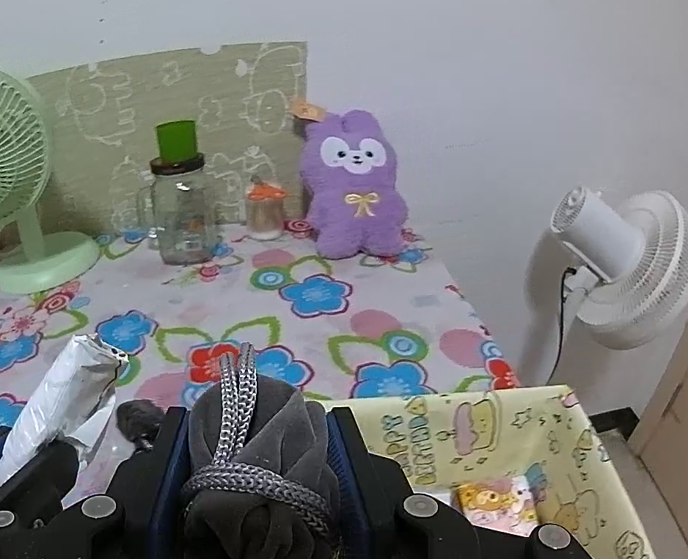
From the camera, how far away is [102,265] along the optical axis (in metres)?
0.579

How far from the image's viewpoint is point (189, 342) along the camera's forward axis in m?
0.437

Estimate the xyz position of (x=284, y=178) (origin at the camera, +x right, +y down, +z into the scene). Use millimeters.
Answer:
(-90, -160, 701)

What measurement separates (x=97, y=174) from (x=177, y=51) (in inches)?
9.29

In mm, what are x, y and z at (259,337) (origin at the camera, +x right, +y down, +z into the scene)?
(-86, 59, 451)

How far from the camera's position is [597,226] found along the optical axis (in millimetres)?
635

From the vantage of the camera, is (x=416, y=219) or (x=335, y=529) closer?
(x=335, y=529)

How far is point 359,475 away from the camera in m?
0.088

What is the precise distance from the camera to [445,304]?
1.709 ft

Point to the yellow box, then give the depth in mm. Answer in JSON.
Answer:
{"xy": [578, 465], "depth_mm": 223}

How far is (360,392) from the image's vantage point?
0.388 m

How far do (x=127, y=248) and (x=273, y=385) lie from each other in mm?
606

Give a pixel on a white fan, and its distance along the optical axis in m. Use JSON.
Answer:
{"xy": [622, 260], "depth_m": 0.649}

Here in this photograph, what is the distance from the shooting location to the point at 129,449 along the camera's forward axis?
310 mm

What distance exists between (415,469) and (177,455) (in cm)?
20.8

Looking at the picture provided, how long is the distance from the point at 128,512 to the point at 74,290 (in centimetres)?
54.8

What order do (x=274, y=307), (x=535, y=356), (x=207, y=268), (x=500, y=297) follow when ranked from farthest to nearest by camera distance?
(x=535, y=356)
(x=500, y=297)
(x=207, y=268)
(x=274, y=307)

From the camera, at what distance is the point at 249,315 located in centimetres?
48.3

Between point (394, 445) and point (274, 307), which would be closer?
point (394, 445)
